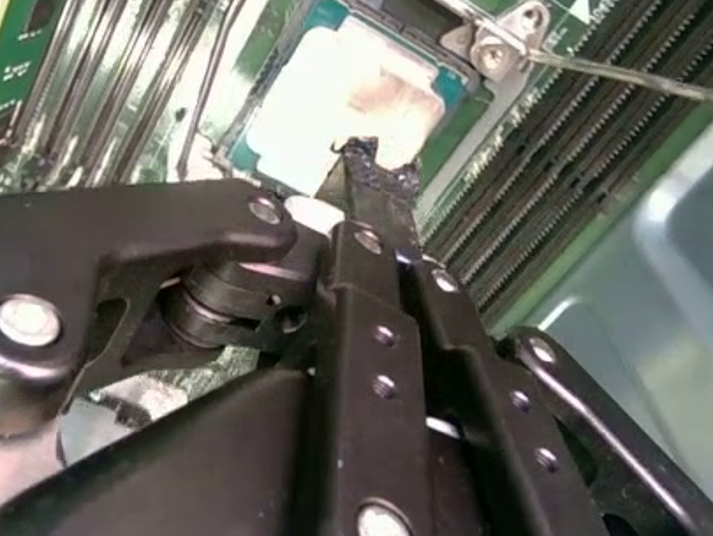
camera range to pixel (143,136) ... 0.19 meters
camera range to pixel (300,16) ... 0.17 meters
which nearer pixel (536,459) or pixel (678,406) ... pixel (536,459)
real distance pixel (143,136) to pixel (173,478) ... 0.15 meters
